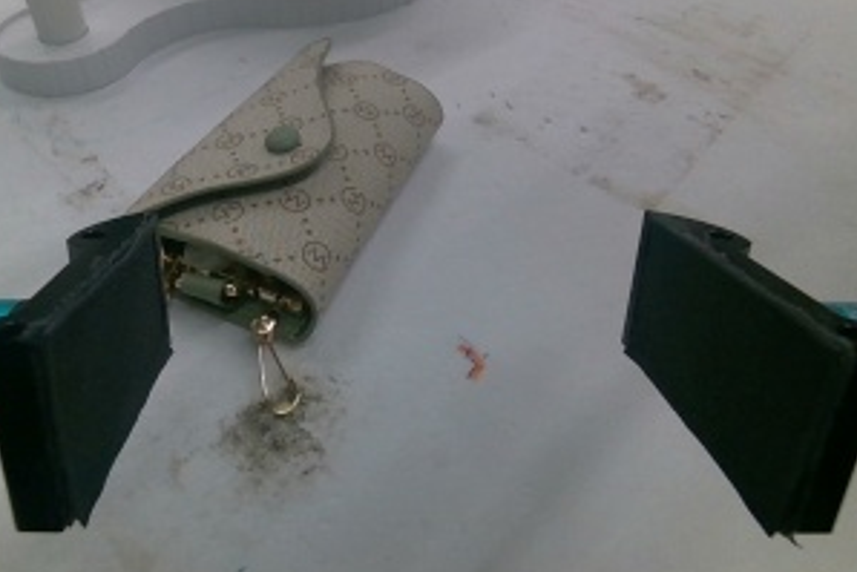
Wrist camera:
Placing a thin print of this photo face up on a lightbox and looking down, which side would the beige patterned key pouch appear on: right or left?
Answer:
Left.
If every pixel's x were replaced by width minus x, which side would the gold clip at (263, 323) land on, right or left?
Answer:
Right.
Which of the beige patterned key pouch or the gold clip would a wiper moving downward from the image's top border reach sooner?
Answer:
The beige patterned key pouch.
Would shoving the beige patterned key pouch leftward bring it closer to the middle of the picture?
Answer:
No.
